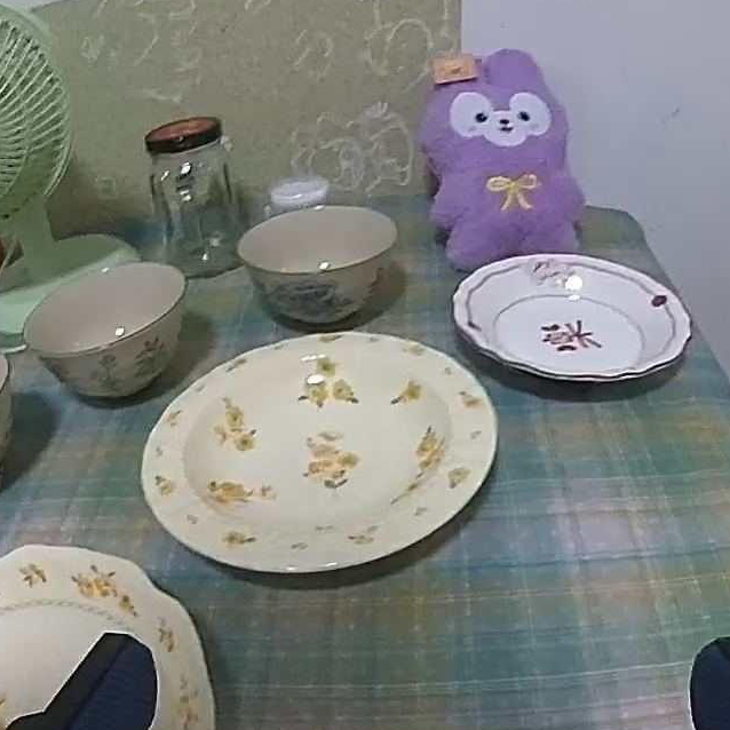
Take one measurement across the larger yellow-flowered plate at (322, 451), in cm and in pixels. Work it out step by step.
Actual size ≈ 20.6 cm
Edges: (142, 472), (497, 433)
Apparent size = √((497 - 142)² + (472 - 433)²) = 357 px
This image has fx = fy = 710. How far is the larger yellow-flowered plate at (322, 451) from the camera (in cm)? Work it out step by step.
Distance from the camera = focal length × actual size / apparent size = 710 × 20.6 / 357 = 41.0 cm
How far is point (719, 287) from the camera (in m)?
0.80
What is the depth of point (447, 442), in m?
0.40
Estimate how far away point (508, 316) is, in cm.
54.0
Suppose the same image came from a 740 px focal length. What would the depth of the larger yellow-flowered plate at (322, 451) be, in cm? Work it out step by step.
Distance from the camera = focal length × actual size / apparent size = 740 × 20.6 / 357 = 42.7 cm
